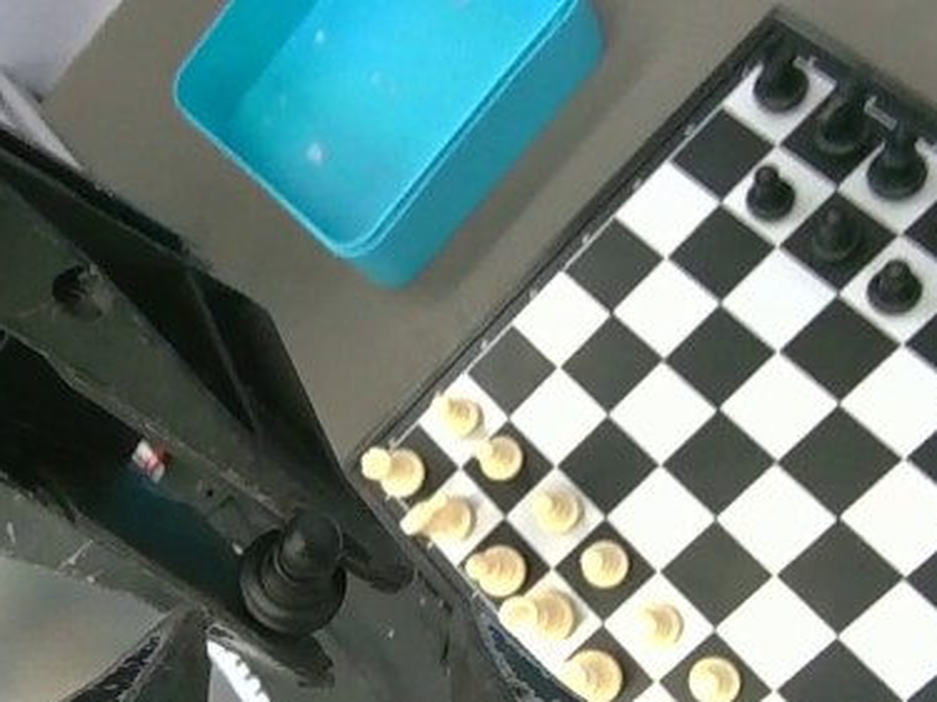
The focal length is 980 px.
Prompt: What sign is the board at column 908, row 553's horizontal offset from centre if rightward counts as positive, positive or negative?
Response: Positive.

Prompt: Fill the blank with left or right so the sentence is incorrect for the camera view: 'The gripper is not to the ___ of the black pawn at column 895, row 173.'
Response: Left.

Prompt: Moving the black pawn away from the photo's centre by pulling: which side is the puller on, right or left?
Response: Right.

